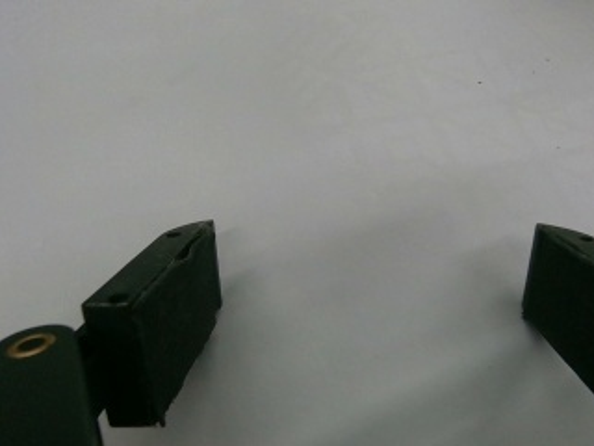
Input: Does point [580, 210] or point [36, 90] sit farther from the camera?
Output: Farther: point [36, 90]
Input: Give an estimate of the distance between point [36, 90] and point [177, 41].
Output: approx 7.0 cm
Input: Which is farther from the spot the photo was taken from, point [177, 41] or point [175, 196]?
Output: That would be point [177, 41].
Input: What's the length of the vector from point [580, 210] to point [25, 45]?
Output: ~27.7 cm
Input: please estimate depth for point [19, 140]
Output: The depth is 17.9 cm.
